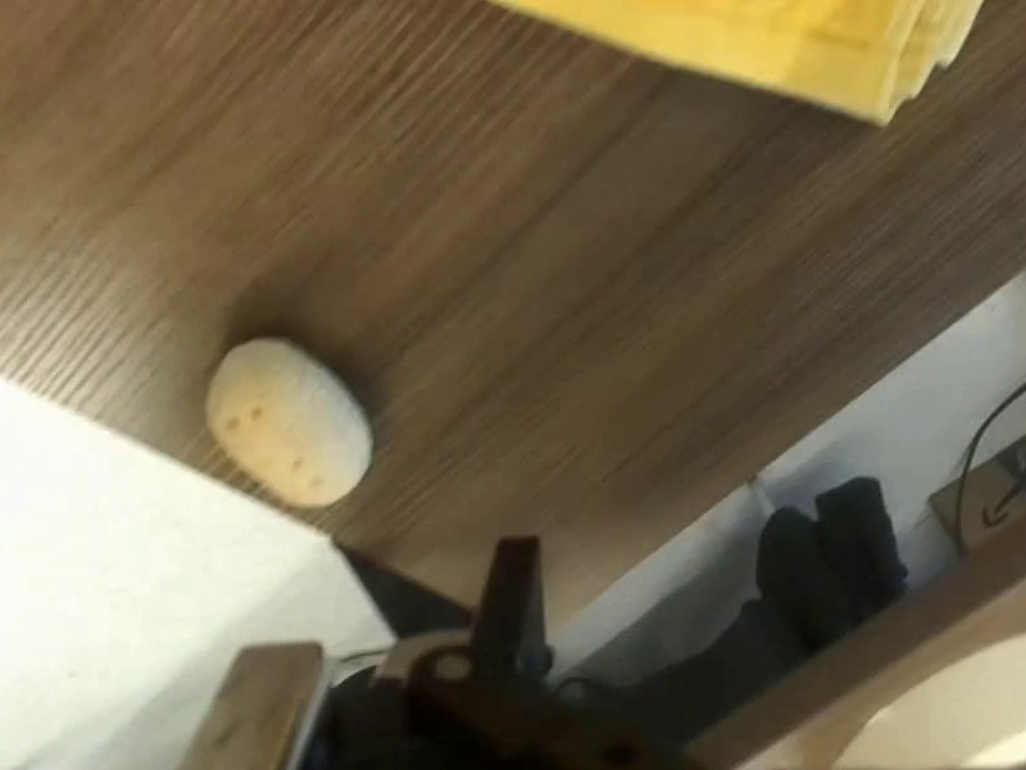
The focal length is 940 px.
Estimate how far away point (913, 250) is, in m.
0.315
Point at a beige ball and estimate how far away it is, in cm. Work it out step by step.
Position in the image: (286, 415)
Endpoints: (218, 368), (361, 478)
Size in pixels = sqrt((361 - 218)^2 + (478 - 368)^2) = 180 px
Physical size ≈ 5.0 cm
Distance = focal length * physical size / size in pixels = 940 * 5.0 / 180 = 26.1 cm
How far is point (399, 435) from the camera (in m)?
0.315
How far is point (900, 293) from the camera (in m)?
0.326
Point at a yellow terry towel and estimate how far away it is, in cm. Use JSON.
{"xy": [844, 53], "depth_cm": 24.5}
